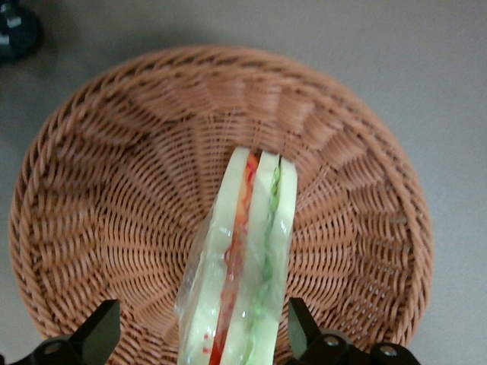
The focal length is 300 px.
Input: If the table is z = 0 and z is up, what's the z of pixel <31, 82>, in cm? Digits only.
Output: 0.0
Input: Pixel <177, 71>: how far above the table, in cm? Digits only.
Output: 5.4
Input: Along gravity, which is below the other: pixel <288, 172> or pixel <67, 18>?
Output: pixel <67, 18>
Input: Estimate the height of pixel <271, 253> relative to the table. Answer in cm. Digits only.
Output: 7.7
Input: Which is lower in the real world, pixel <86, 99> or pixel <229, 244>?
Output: pixel <86, 99>
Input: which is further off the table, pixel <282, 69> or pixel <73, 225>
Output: pixel <282, 69>
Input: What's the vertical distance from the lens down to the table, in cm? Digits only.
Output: 23.5
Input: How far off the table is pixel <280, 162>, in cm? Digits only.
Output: 2.7
